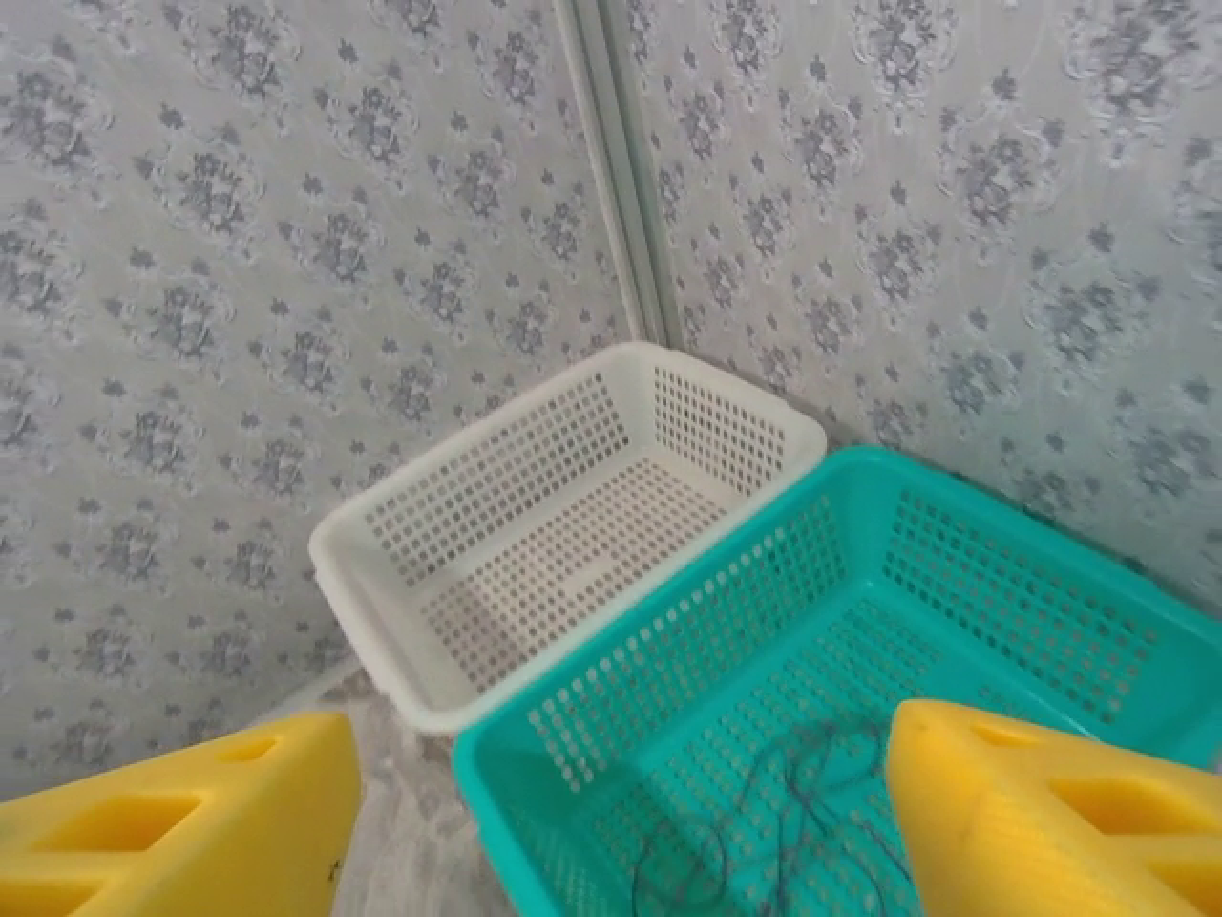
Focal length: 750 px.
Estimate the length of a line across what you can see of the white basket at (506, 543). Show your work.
Real size ≈ 35.5 cm
Edge pixels: (356, 651), (733, 377)
Size in pixels = sqrt((733 - 356)^2 + (651 - 377)^2) = 466 px
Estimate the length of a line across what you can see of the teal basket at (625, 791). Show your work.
Real size ≈ 37.0 cm
Edge pixels: (501, 876), (1113, 562)
Size in pixels = sqrt((1113 - 501)^2 + (876 - 562)^2) = 688 px
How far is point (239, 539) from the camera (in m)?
0.575
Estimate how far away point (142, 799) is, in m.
0.072
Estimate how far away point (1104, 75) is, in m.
0.319
